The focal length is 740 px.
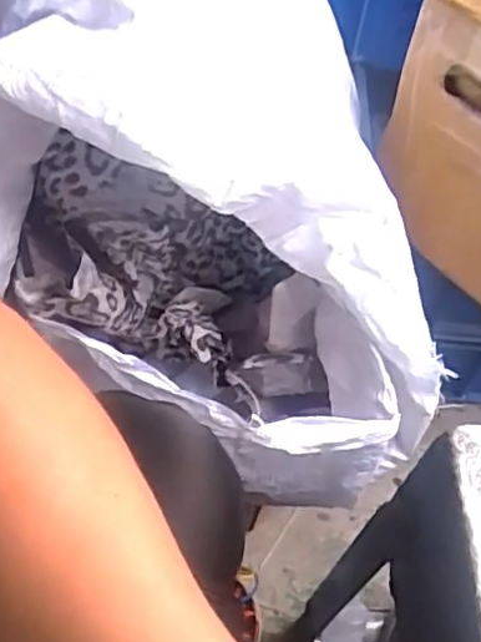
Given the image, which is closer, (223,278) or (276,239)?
(276,239)

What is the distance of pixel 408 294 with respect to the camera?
1.915 ft

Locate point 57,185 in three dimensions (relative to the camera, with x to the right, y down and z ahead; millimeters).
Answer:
(-147, -107, 594)

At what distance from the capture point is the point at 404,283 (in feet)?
1.904

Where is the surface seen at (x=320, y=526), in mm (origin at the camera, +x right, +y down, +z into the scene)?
(91, 236, 837)

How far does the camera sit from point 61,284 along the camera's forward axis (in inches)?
22.40

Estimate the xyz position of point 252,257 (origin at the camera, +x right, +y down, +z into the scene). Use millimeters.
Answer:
(9, -55, 675)

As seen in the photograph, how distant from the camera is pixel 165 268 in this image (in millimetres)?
645

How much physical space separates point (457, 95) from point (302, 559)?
48.9cm

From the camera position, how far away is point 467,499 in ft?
1.318

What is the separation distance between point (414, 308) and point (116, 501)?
36.9 cm

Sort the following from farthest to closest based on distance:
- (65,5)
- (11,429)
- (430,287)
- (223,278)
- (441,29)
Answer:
(430,287), (223,278), (441,29), (65,5), (11,429)

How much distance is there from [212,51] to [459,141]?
1.136ft

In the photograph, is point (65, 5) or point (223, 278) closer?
point (65, 5)

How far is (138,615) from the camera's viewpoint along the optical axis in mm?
244

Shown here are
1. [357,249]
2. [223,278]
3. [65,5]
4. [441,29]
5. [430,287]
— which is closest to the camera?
[65,5]

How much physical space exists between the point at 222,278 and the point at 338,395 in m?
0.161

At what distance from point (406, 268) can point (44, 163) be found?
0.971 ft

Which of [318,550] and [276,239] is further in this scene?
[318,550]

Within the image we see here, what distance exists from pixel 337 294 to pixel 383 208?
0.073 meters

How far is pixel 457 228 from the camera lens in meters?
0.665

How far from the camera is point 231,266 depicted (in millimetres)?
687

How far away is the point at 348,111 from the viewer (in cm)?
71.8
